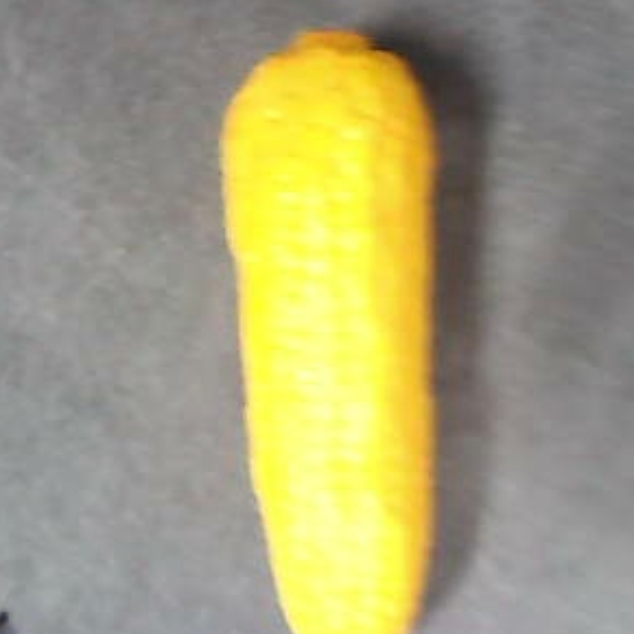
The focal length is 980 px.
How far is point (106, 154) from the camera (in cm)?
24.8
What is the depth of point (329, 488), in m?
0.206
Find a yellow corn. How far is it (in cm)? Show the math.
Location: (326, 132)
Opposite edges: (243, 353), (429, 353)
Size in the image = 429 - 243 = 186 px
Actual size ≈ 4.0 cm
Distance = focal length * actual size / size in the image = 980 * 4.0 / 186 = 21.1 cm
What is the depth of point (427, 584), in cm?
23.9
